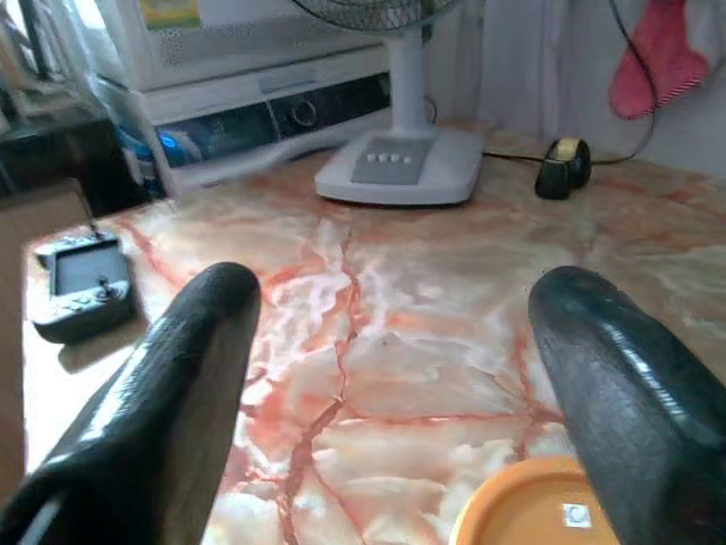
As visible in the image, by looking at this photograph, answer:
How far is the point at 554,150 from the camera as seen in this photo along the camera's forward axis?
643 mm

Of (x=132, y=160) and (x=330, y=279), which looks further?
(x=132, y=160)

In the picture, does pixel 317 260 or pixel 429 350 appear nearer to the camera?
pixel 429 350

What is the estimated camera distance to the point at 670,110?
2.406ft

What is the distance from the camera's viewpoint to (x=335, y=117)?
96.5cm

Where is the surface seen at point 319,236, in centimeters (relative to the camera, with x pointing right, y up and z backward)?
(-6.2, 4.5, -60.3)

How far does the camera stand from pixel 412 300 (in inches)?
18.48

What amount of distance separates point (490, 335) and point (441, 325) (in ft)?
0.15

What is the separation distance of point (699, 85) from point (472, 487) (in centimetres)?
72.2

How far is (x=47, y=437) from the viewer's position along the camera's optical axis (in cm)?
37.1

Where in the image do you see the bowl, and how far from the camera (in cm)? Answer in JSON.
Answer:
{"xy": [533, 511], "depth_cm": 23.0}

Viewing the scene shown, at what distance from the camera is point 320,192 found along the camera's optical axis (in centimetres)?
68.3

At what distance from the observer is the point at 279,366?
0.41 m

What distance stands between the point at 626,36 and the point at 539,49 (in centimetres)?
14.0

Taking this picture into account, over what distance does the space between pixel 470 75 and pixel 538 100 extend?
0.17 m

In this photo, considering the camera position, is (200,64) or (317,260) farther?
(200,64)

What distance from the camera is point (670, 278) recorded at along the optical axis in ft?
1.51

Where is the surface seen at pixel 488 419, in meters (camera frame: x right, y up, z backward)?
(0.090, -0.110, -0.341)

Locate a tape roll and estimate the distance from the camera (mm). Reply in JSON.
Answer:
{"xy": [565, 166], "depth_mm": 612}
